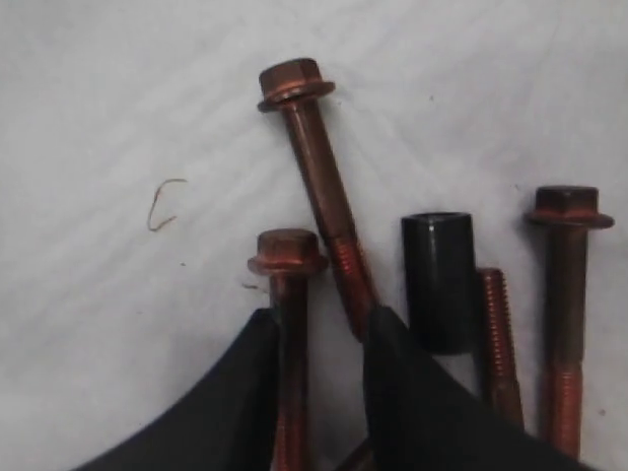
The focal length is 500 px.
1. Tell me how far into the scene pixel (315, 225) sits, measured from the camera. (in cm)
Close to 13.1 cm.
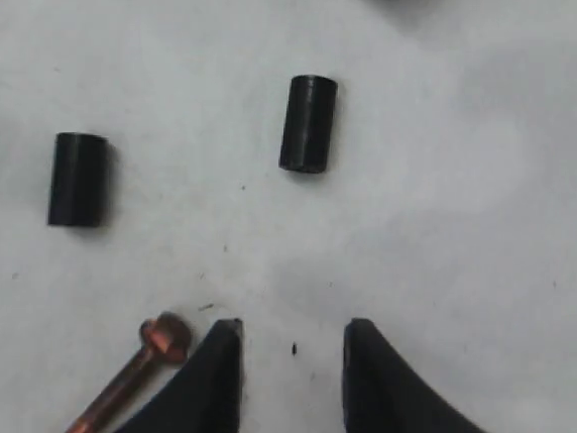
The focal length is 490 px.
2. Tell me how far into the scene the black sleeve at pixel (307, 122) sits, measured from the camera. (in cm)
Close to 18.5 cm.
